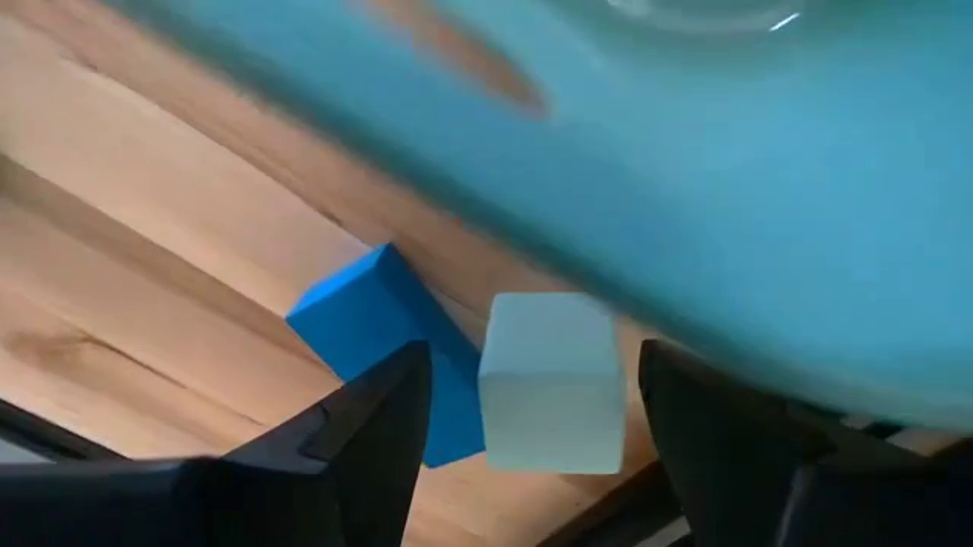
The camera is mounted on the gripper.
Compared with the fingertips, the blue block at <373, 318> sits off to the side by 1.6in to the left.
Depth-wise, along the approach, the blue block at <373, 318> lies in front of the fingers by 0.4in.
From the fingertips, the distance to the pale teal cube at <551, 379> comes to 0.3in.
